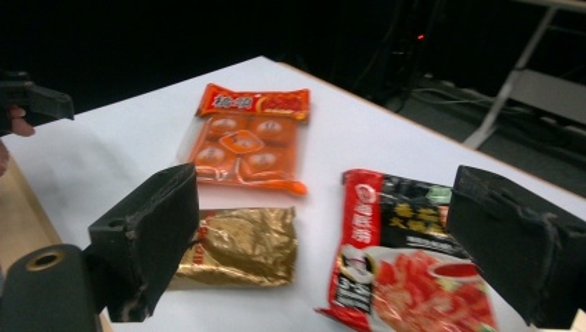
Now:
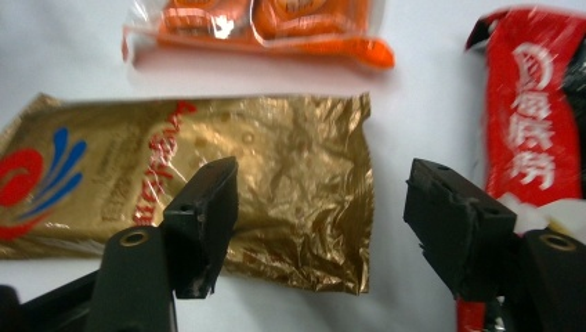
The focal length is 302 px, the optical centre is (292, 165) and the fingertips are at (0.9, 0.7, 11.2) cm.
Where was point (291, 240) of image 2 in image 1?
[263, 269]
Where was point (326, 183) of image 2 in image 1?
[277, 246]
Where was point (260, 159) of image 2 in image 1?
[247, 236]
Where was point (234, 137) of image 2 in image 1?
[234, 226]
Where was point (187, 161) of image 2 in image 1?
[214, 237]
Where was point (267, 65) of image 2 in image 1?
[245, 193]
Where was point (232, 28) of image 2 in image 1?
[226, 175]
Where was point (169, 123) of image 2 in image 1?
[204, 221]
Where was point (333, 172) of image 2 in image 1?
[280, 241]
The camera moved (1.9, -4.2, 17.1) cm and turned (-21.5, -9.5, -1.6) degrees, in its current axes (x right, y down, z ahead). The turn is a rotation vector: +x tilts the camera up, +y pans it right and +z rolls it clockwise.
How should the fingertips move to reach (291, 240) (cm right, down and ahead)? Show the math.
Match in image 1: (263, 269)
Lens distortion: small
Corrected for the turn = (263, 269) rotated by (21.5, 9.5, 1.6) degrees = (313, 151)
Disparity in y = 151 − 240 = -89 px
Pixels from centre = 151 − 165 = -14 px
Depth = (focal length × move down − pixels from centre × move ahead) ÷ disparity = (302 × (-4.2) − (-14) × 17.1) ÷ (-89) = (-1268.4 − (-239.4)) ÷ (-89) = -1029 ÷ (-89) = 11.6 cm
Right of the camera = (x − centre x) × depth ÷ focal length = (291 − 292) × 11.6 ÷ 302 = 0.0 cm
Down from the camera = (y − centre y) × depth ÷ focal length = (240 − 165) × 11.6 ÷ 302 = 2.9 cm
Offset = (right, down, depth) − fingertips = (0.0, 2.9, 11.6) − (0.9, 0.7, 11.2) = (-0.9, 2.2, 0.4) cm
Would the fingertips close on that exact spot? no
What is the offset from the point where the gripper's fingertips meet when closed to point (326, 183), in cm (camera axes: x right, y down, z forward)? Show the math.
Match in image 1: (277, 246)
Lens distortion: small
Corrected for the turn = (277, 246) rotated by (21.5, 9.5, 1.6) degrees = (327, 131)
Disparity in y = 131 − 183 = -52 px
Pixels from centre = 131 − 165 = -34 px
Depth = (focal length × move down − pixels from centre × move ahead) ÷ disparity = (302 × (-4.2) − (-34) × 17.1) ÷ (-52) = (-1268.4 − (-581.4)) ÷ (-52) = -687 ÷ (-52) = 13.2 cm
Right of the camera = (x − centre x) × depth ÷ focal length = (326 − 292) × 13.2 ÷ 302 = 1.5 cm
Down from the camera = (y − centre y) × depth ÷ focal length = (183 − 165) × 13.2 ÷ 302 = 0.8 cm
Offset = (right, down, depth) − fingertips = (1.5, 0.8, 13.2) − (0.9, 0.7, 11.2) = (0.6, 0.1, 2.0) cm
Would the fingertips close on that exact spot? no
